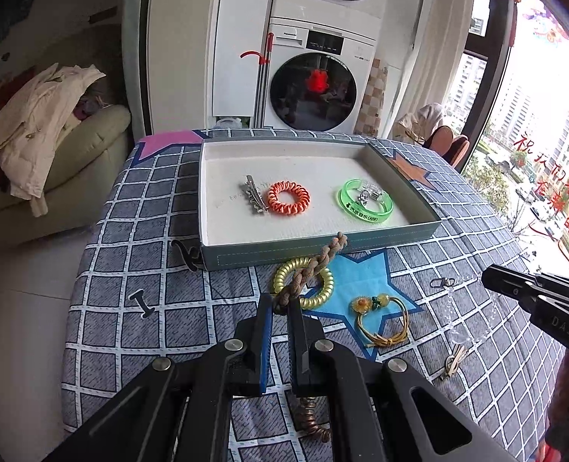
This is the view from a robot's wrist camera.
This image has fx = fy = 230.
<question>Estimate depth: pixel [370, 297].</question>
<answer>That's 21.0 cm.</answer>
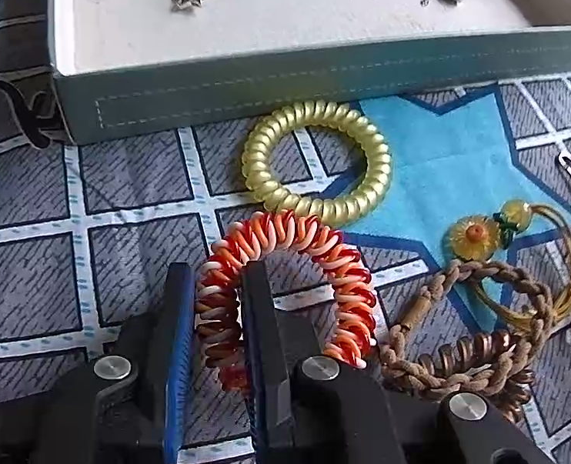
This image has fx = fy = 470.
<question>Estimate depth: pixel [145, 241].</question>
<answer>That's 14.9 cm.</answer>
